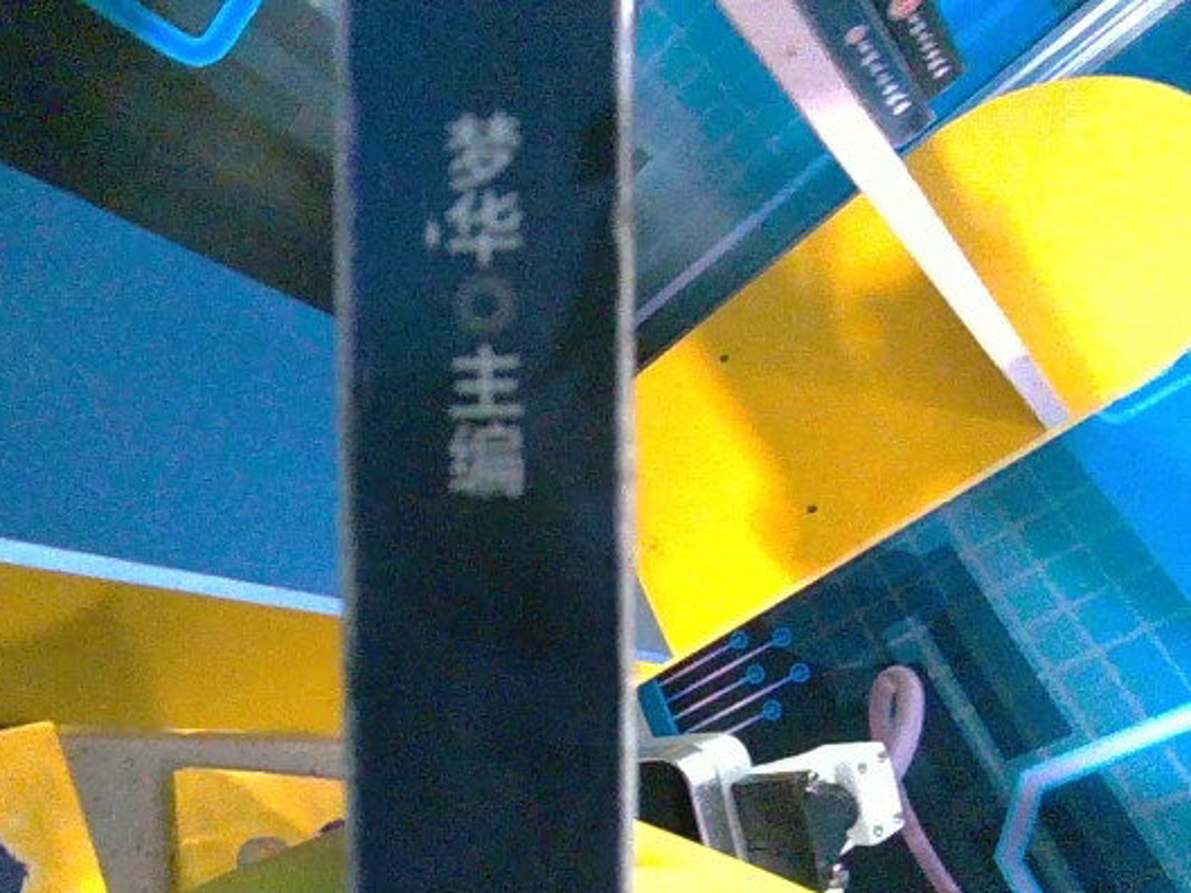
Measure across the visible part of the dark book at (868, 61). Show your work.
Actual span ≈ 1.4 cm
Edge pixels: (844, 77), (894, 46)
Span in pixels = sqrt((894 - 844)^2 + (77 - 46)^2) = 59 px
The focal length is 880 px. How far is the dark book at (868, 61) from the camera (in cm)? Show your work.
Distance = focal length * actual span / span in pixels = 880 * 1.4 / 59 = 20.9 cm
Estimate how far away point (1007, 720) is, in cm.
67.4
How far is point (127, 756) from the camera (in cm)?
42.5
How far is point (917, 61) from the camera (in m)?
0.235
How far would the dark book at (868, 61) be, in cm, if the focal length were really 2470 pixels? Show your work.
Distance = focal length * actual span / span in pixels = 2470 * 1.4 / 59 = 58.6 cm
